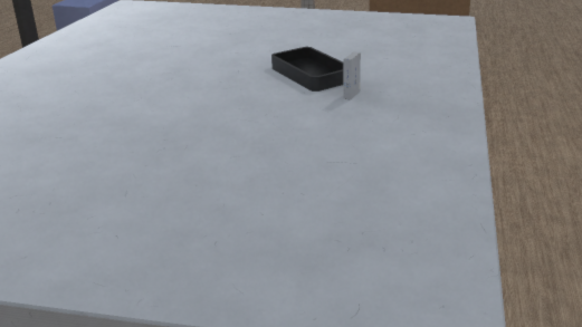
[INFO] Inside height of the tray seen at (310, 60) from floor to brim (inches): 0.7 in
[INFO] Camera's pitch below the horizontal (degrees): 29°
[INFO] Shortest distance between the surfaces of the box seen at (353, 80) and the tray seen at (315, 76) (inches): 1.1 in
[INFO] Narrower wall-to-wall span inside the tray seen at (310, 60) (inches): 2.6 in
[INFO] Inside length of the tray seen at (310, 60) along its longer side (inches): 4.7 in
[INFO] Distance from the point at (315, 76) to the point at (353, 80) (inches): 2.4 in
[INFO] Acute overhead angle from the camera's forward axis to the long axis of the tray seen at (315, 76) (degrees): 31°
